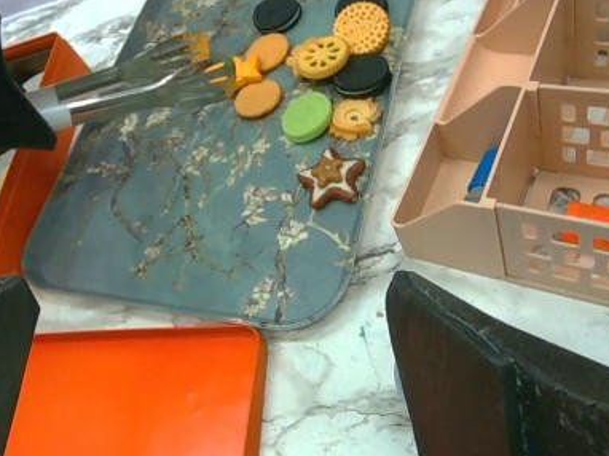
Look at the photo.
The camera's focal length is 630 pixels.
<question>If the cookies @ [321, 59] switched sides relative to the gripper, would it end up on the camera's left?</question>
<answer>yes</answer>
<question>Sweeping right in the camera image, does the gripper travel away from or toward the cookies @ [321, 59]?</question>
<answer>toward</answer>
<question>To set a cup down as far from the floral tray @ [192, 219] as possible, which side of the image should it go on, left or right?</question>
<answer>right</answer>
